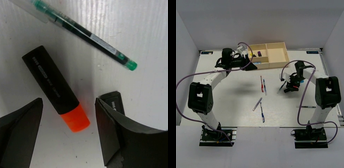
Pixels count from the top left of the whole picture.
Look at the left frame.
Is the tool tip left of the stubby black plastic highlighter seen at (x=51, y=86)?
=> no
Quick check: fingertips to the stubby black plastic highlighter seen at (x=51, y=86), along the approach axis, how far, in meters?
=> 0.006
